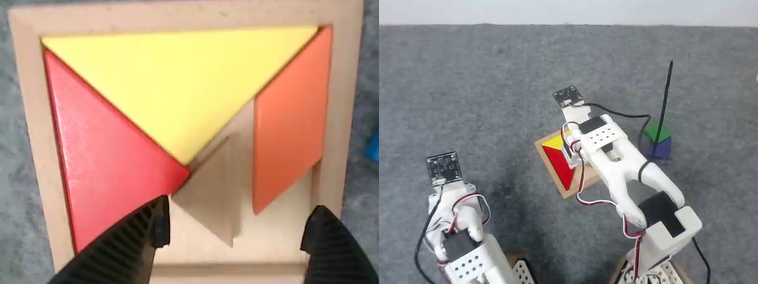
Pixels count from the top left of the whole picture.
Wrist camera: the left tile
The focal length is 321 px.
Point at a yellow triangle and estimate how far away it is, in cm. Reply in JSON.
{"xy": [176, 77], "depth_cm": 12.0}
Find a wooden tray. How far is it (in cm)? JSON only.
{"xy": [184, 10], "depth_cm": 11.2}
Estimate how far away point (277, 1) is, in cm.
10.9
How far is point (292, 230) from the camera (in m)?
0.140
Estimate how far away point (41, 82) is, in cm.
12.2
